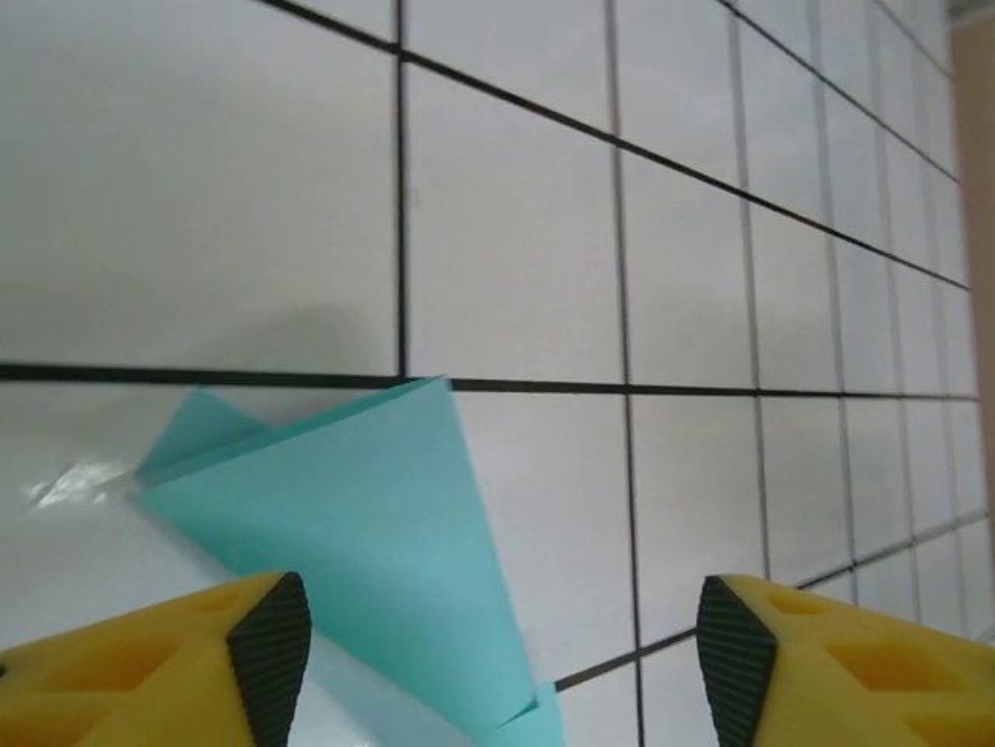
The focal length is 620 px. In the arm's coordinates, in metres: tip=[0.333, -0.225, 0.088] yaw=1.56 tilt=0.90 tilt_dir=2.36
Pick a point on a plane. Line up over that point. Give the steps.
Plane: at (345, 537)
Spot straight below the gripper: (330, 557)
Offset right in the image ≈ 0.003 m
Offset up in the image ≈ 0.004 m
Image right, in the arm's axes = (cos(yaw), sin(yaw)) = (cos(1.56), sin(1.56)) = (0.011, 1.000)
Image up, in the arm's axes = (-sin(yaw), cos(yaw)) = (-1.000, 0.011)
Move = offset right × image right + offset up × image up = 0.003 × (0.011, 1.000) + 0.004 × (-1.000, 0.011) = (-0.004, 0.003) m
Target = tip + move = (0.333, -0.225) + (-0.004, 0.003) = (0.329, -0.222) m
Length of the move = √((-0.004)² + 0.003²) = 0.005 m
Lined up before the move (within 0.02 m)? 0.005 < 0.02, so yes
